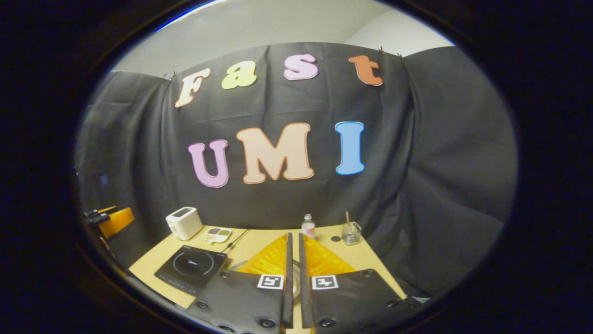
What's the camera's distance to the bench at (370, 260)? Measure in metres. roughly 0.474 m
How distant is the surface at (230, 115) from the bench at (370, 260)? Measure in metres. roughly 1.067 m
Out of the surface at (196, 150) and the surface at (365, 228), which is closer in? the surface at (196, 150)
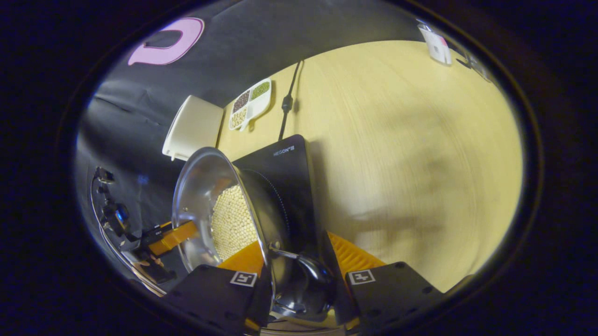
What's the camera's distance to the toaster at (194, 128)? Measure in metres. roughly 0.345 m
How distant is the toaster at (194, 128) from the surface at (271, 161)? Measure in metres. roughly 0.329 m
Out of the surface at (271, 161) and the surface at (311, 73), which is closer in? the surface at (271, 161)
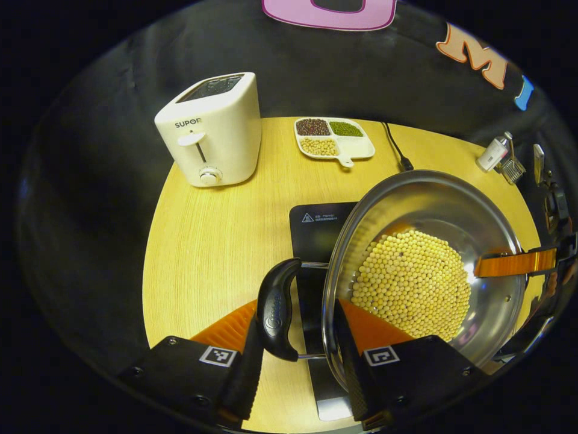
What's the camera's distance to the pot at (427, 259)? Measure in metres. roughly 0.170 m
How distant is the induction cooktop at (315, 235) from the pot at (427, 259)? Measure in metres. roughly 0.135 m
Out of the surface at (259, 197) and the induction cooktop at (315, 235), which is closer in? the induction cooktop at (315, 235)
